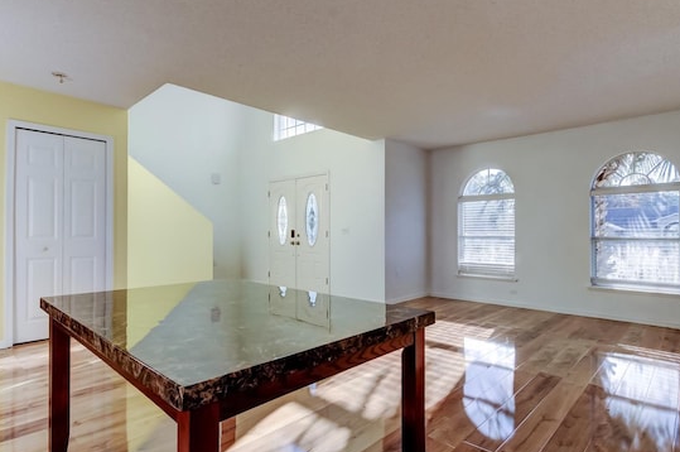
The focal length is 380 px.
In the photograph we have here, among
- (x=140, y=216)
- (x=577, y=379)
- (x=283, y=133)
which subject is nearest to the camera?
(x=577, y=379)

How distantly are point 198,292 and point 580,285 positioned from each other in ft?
15.9

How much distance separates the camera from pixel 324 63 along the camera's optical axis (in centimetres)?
307

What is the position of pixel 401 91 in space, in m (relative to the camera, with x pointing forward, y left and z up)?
(3.67, -0.61, 1.31)

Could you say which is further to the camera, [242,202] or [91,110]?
[242,202]

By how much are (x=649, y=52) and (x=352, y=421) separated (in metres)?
3.37

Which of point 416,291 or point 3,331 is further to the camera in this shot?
point 416,291

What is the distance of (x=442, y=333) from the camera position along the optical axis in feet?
13.1

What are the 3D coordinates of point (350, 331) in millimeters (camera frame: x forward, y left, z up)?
(1128, -32, -312)

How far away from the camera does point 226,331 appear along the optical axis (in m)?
1.13

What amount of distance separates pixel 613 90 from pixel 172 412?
4.38 m

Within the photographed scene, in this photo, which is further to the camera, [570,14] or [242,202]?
[242,202]

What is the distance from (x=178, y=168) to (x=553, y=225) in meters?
6.34

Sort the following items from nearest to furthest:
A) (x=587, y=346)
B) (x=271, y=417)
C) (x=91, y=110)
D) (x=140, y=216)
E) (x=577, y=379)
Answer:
(x=271, y=417) → (x=577, y=379) → (x=587, y=346) → (x=91, y=110) → (x=140, y=216)

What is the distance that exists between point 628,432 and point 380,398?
1.37 metres

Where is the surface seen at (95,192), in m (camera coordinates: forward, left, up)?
(4.15, 2.59, 0.36)

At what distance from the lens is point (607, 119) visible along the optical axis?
4.49m

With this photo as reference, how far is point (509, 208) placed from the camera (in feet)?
18.1

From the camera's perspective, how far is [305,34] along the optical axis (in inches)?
103

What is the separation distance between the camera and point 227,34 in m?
2.61

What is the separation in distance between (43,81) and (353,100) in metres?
2.87

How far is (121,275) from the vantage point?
14.1ft

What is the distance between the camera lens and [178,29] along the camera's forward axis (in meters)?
2.55
